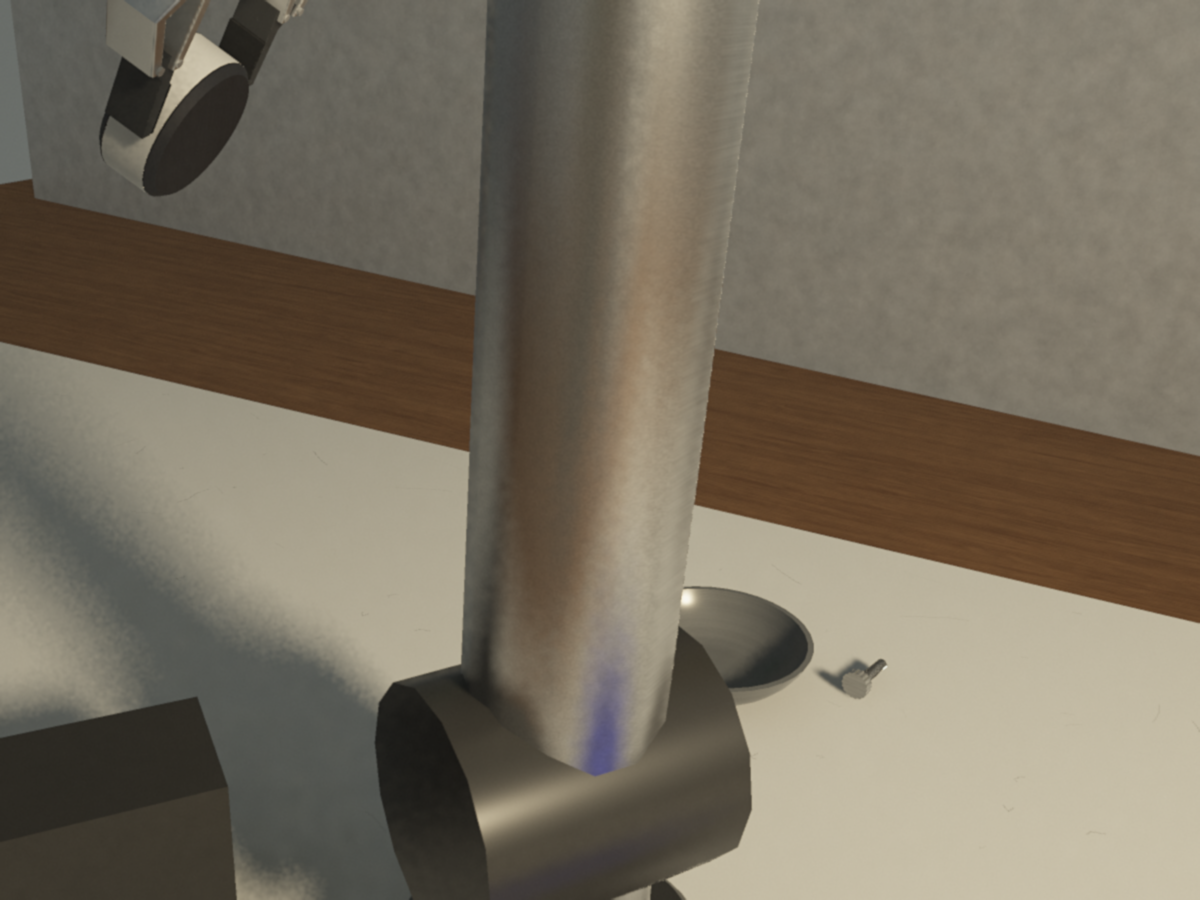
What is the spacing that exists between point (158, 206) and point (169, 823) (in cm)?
475.0

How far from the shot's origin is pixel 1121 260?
3.01 meters

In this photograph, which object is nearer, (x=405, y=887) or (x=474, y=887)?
(x=474, y=887)

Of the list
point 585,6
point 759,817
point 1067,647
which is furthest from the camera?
point 1067,647

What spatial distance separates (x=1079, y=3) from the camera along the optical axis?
113.53 inches

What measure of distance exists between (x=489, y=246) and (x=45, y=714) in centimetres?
39.3

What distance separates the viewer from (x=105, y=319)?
11.859 feet

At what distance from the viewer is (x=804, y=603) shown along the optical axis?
2.281 feet

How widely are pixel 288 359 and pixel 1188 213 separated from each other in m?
2.34

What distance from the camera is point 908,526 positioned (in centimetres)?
257.8

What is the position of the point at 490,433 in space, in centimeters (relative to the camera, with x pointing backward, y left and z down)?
(-30.9, 2.8, -0.4)

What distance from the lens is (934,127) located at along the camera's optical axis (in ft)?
10.31

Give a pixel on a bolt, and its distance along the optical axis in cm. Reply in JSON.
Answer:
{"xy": [862, 679], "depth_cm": 60.1}

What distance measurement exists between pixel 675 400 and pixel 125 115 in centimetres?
41.4

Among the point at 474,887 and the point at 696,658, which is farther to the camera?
the point at 696,658

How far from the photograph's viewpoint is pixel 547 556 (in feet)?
1.02

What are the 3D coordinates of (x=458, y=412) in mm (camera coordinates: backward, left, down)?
(-3058, 357, -95)

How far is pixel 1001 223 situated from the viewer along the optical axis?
10.268 ft
